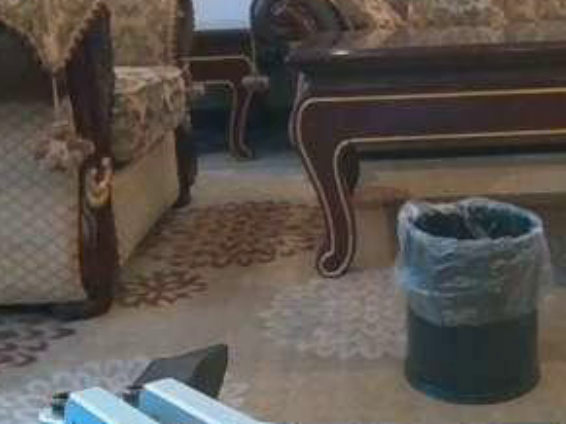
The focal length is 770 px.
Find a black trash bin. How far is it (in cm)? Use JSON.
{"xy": [473, 255], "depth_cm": 113.6}
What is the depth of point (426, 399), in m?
1.220
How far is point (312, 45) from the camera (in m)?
1.851
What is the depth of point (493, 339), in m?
1.177
